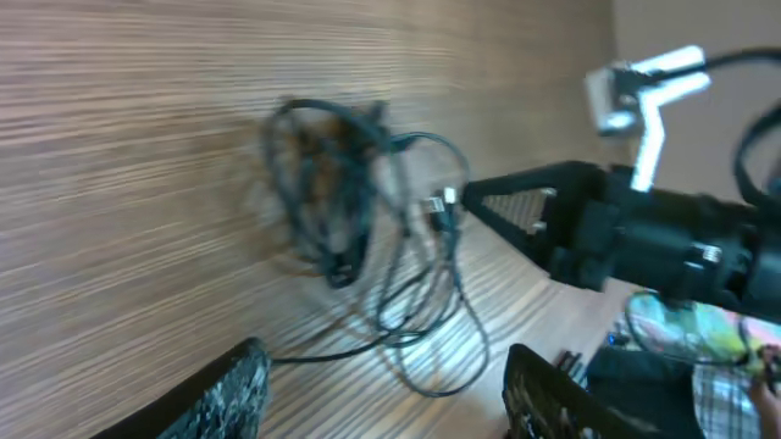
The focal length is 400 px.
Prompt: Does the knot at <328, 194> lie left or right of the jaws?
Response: left

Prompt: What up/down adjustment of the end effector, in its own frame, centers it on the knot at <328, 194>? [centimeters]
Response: down: 2.5 centimeters

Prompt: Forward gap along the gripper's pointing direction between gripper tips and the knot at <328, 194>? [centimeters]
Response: 16.6 centimeters

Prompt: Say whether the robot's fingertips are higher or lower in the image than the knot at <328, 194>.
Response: lower

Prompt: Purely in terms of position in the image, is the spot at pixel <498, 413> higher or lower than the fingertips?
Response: lower

